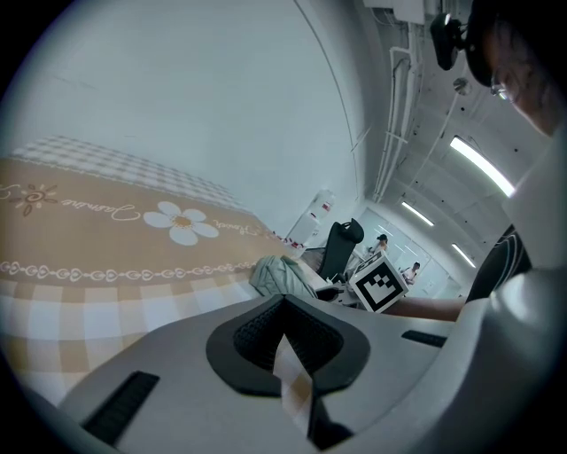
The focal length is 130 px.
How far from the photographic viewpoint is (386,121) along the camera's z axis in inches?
79.67

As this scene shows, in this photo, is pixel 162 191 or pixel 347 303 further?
pixel 162 191

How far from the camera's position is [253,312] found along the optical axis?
70 mm

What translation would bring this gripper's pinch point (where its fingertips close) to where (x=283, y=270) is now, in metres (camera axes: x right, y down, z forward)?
(-0.008, 0.029, 0.144)

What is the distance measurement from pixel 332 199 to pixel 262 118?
1.418 m

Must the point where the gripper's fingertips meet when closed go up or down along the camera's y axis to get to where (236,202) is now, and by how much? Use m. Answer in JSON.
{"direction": "up", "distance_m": 0.189}

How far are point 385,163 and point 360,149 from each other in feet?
2.651

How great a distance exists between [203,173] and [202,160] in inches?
3.06

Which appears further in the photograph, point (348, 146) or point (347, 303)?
point (348, 146)

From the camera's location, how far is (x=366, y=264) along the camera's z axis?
0.644 ft

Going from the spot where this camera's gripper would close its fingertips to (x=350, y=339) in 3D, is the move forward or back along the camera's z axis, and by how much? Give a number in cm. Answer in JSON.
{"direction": "back", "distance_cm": 6.7}

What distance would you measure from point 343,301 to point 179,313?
0.234 m

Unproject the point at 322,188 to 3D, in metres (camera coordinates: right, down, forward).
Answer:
(0.605, -0.597, 1.934)

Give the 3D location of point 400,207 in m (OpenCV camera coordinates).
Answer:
(4.222, -0.751, 3.900)

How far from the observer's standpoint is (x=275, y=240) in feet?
1.810

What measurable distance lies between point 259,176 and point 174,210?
853 mm

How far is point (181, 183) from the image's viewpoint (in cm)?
45.2

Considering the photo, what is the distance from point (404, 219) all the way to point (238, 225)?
5.600 m

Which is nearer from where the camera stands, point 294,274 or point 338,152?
point 294,274

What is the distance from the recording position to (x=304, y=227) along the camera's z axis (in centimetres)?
191.9

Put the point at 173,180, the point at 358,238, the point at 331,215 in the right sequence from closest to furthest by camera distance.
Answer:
the point at 173,180 < the point at 358,238 < the point at 331,215

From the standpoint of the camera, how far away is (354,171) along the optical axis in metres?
2.408

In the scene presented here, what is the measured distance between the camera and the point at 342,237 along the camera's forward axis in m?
1.100

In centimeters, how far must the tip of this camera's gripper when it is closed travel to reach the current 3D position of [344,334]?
6.7

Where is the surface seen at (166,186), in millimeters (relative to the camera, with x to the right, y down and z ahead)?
(-398, -141, 361)

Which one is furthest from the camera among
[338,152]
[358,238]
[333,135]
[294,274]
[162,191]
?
[338,152]

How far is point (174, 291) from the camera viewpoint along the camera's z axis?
148 millimetres
